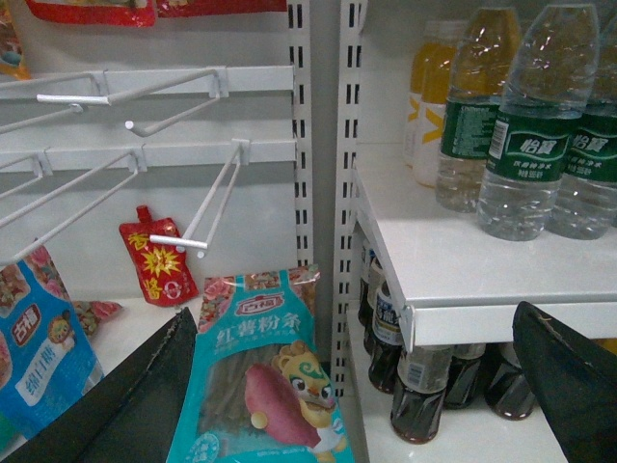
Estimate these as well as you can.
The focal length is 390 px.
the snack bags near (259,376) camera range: 18.6 inches
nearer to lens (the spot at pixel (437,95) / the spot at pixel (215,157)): The spot at pixel (437,95)
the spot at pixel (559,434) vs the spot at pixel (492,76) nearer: The spot at pixel (559,434)
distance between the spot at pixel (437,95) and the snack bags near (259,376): 15.2 inches
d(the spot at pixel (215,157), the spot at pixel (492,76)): 14.4 inches
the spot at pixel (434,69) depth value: 16.4 inches
